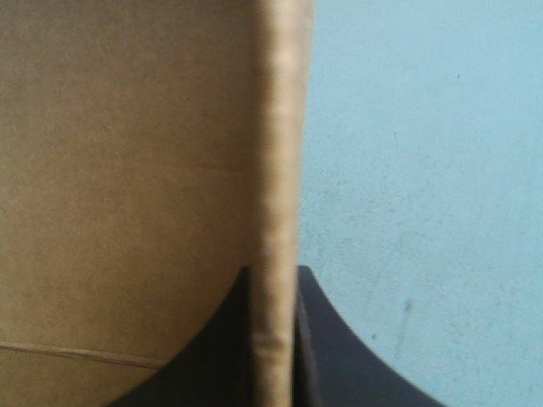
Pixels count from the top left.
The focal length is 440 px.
The distance between the lens and the surface at x=418, y=355 is 354 millimetres.
The distance between the lens and the surface at x=389, y=188 is 380 millimetres.
Of the surface at x=504, y=271 and the surface at x=227, y=312, the one with the larger depth is the surface at x=504, y=271.
